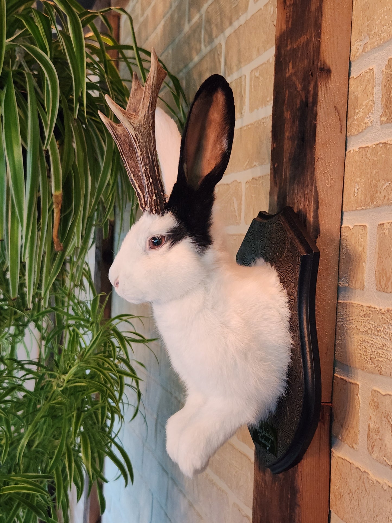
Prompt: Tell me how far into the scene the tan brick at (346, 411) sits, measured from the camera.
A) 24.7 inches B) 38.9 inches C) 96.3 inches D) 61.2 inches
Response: A

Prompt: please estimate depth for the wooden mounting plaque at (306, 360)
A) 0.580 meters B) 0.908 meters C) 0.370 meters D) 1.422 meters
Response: A

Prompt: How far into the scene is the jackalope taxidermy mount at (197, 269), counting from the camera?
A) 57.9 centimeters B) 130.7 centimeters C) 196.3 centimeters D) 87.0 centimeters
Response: A

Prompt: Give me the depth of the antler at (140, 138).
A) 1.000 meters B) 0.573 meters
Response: B

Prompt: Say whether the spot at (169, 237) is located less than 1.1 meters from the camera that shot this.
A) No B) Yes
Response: B

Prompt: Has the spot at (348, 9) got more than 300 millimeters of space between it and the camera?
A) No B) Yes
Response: B

